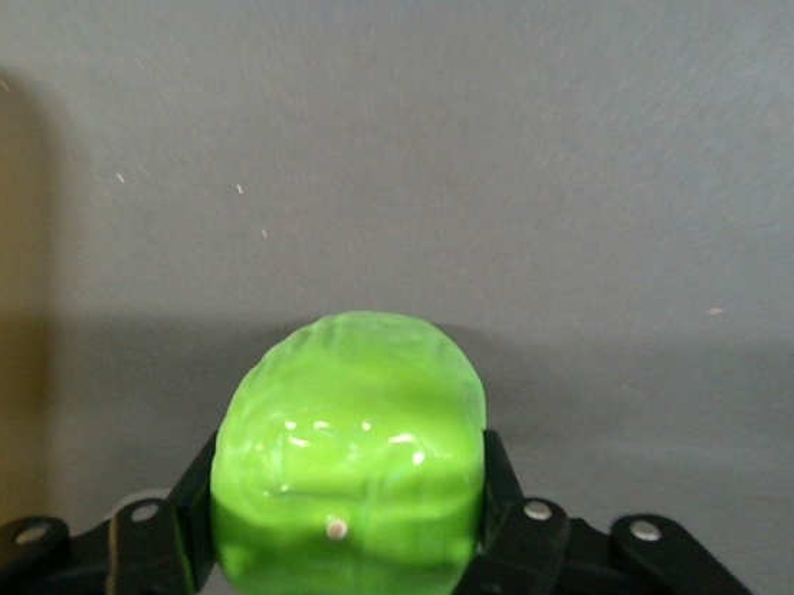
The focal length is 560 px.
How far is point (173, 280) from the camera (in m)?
0.197
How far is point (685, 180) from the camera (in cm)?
18.4
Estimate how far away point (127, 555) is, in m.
0.100
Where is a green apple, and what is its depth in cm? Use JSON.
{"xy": [350, 469], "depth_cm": 11.5}
